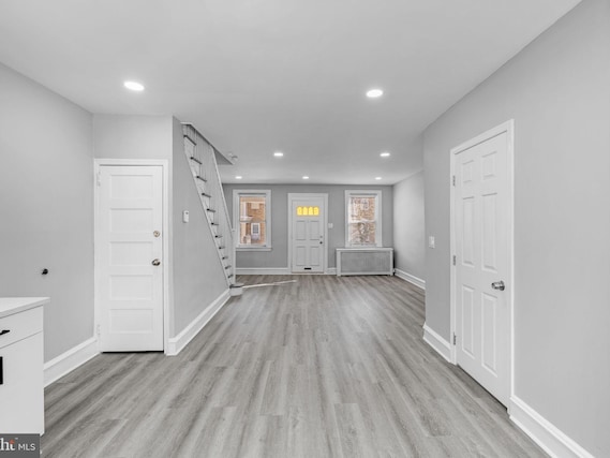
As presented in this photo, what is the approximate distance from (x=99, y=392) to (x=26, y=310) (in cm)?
115

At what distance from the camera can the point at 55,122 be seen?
2.67 m

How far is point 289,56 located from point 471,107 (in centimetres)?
166

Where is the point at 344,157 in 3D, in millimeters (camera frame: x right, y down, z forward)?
(685, -1237, 5089)

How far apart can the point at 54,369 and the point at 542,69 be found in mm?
4351

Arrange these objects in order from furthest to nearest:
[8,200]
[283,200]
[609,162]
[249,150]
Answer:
[283,200], [249,150], [8,200], [609,162]

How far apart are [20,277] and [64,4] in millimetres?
1956

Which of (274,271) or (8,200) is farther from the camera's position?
(274,271)

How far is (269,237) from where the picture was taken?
8373 mm

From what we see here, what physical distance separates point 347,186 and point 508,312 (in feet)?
21.6

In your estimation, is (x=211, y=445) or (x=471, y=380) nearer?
(x=211, y=445)

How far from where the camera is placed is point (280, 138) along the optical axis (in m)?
4.03

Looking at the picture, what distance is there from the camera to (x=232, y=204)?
8262 millimetres

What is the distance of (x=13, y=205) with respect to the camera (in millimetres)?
2281

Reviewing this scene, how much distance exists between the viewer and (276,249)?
27.5ft

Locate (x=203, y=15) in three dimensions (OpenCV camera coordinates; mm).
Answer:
(-586, -1229, 1714)

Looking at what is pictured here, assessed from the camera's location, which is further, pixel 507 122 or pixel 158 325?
pixel 158 325

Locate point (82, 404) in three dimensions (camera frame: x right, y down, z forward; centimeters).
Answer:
(-167, 132, 224)

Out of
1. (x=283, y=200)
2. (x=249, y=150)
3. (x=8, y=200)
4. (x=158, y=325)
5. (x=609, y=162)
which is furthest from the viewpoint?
(x=283, y=200)

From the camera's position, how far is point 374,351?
10.4 feet

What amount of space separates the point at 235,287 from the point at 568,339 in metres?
5.02

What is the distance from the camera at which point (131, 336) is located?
3.19 m

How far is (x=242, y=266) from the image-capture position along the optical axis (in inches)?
330
